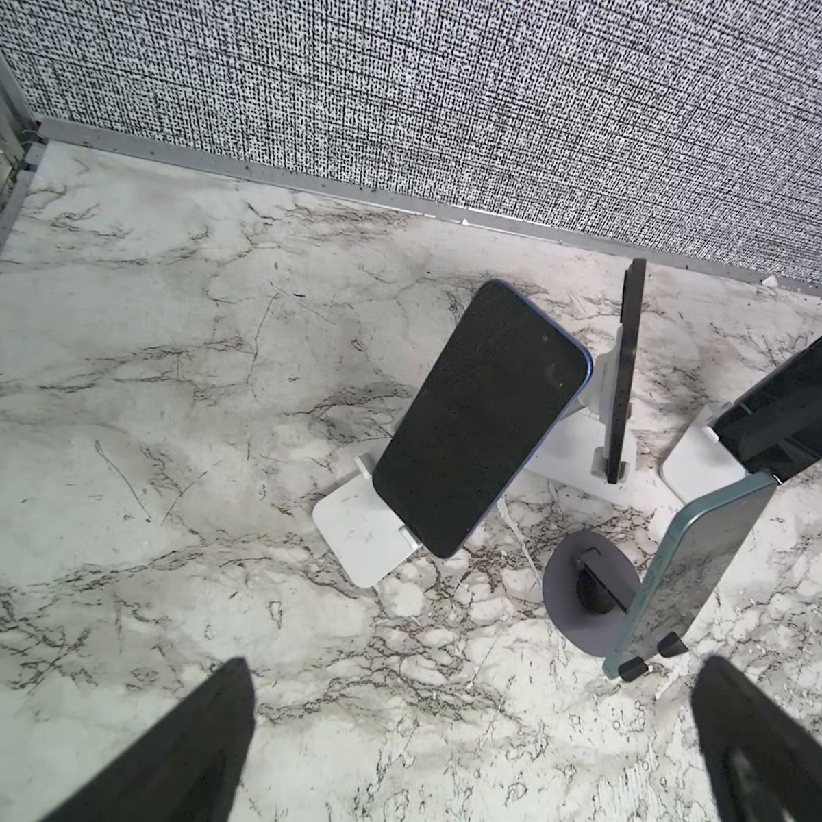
Q1. Does the TCP fall short of the white stand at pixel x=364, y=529 after 15 inches along its heading? Reply YES or NO.
A1. NO.

Q2. Robot, how far forward along the approach axis is the blue-edged phone from your fingertips? (Unit: inches)
A2. 6.3 inches.

Q3. How much lateral travel brings the tool tip in line with the blue-edged phone? (Unit: inches)
A3. 0.3 inches to the right.

Q4. Left or right: which way must the jaws travel to line up with the white stand?
A4. Left.

